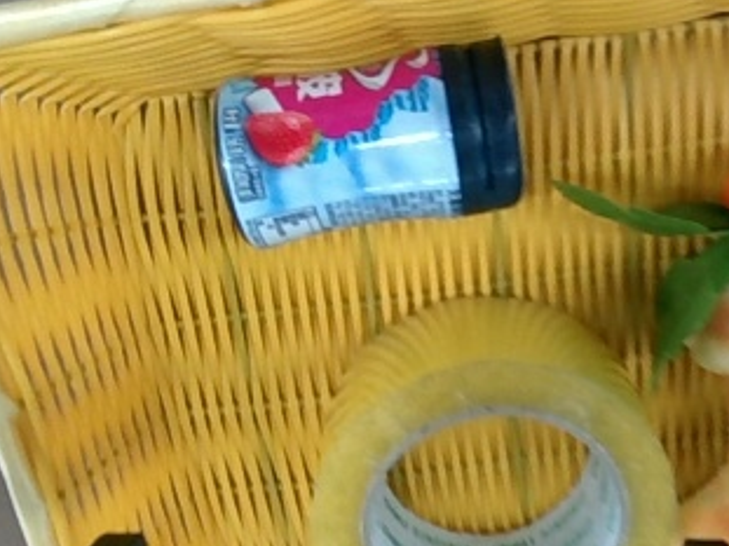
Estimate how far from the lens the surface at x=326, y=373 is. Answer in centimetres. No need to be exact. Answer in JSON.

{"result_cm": 32}

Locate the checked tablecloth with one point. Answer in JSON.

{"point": null}

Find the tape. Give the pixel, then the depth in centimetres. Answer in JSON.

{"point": [493, 350], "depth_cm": 26}

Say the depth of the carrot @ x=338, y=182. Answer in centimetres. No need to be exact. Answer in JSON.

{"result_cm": null}

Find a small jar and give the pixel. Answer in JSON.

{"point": [366, 141]}

